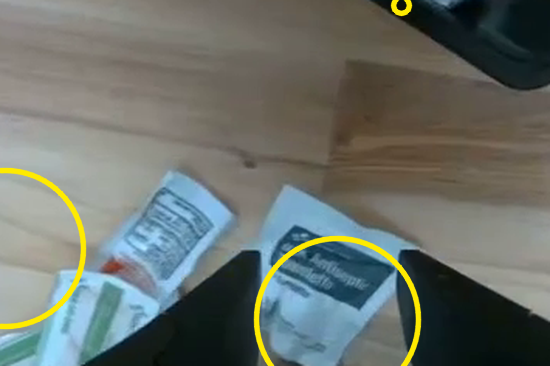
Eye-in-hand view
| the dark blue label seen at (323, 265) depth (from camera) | 16.0 cm |
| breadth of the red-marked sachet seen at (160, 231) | 2.7 cm |
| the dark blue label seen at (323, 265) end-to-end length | 3.5 cm |
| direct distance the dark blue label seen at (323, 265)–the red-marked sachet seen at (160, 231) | 5.4 cm |
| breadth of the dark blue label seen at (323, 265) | 1.7 cm |
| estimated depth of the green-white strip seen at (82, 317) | 16.8 cm |
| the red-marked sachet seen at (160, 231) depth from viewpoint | 16.3 cm |
